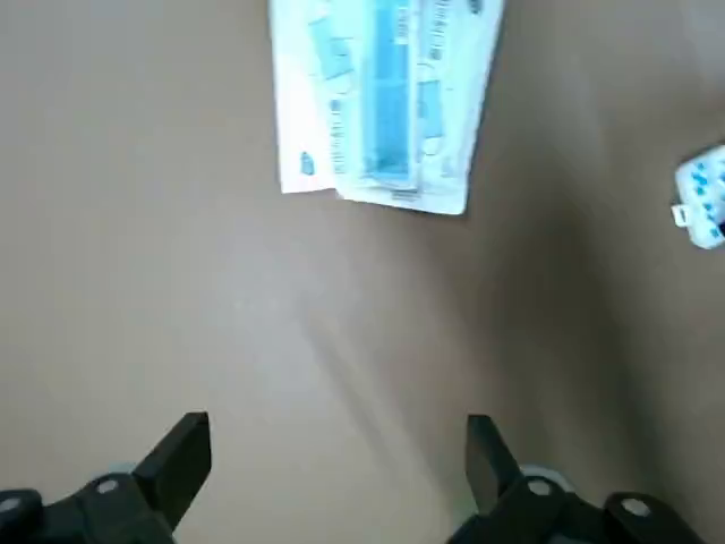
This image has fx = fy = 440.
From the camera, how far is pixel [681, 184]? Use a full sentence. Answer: The camera sees pixel [681, 184] at a depth of 0.527 meters.
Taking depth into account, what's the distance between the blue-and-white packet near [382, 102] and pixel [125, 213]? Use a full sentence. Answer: The real-world distance between the blue-and-white packet near [382, 102] and pixel [125, 213] is approximately 0.306 meters.
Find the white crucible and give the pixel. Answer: This photo doesn't show any white crucible.
